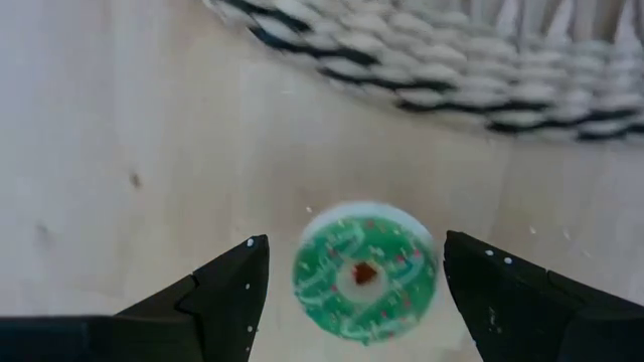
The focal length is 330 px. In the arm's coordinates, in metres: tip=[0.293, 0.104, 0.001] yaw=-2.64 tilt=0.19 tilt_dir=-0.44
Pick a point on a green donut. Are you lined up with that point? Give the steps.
Green donut: pixel (366, 274)
Spot straight below the gripper: (354, 241)
Offset right in the picture ≈ 0.005 m
Offset up in the picture ≈ -0.008 m
Picture right, in the arm's axes = (cos(yaw), sin(yaw)) = (cos(-2.64), sin(-2.64)) = (-0.877, -0.481)
Picture up, in the arm's axes = (-sin(yaw), cos(yaw)) = (0.481, -0.877)
Move = offset right × picture right + offset up × picture up = 0.005 × (-0.877, -0.481) + (-0.008) × (0.481, -0.877) = (-0.008, 0.005) m
Goal = tip + move = (0.293, 0.104) + (-0.008, 0.005) = (0.285, 0.109) m
Length of the move = √((-0.008)² + 0.005²) = 0.009 m
Lined up (within 0.02 m)? 0.009 < 0.02, so yes
